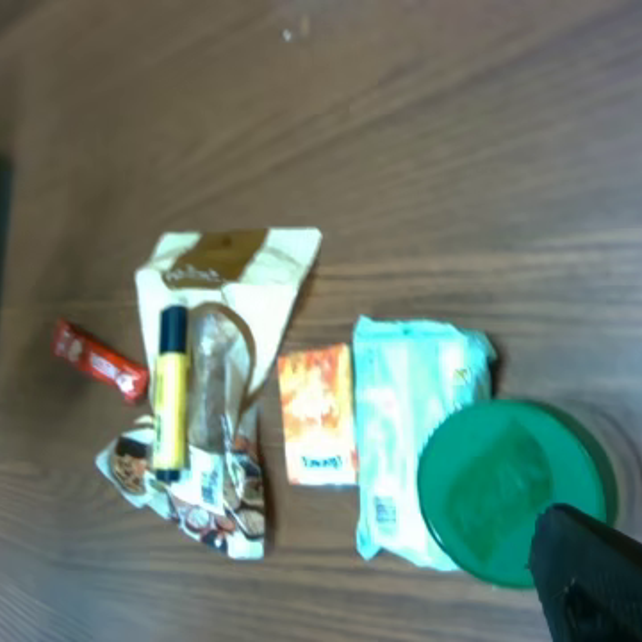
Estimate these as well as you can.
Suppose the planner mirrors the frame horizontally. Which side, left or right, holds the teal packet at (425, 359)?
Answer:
left
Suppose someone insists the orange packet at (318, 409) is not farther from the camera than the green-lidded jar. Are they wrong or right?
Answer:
wrong
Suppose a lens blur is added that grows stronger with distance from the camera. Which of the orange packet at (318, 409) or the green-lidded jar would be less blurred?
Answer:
the green-lidded jar
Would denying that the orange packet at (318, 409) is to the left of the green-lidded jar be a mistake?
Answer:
yes
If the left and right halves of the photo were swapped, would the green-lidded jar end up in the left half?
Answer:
yes
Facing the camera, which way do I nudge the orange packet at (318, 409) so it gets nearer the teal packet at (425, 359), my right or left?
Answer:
left
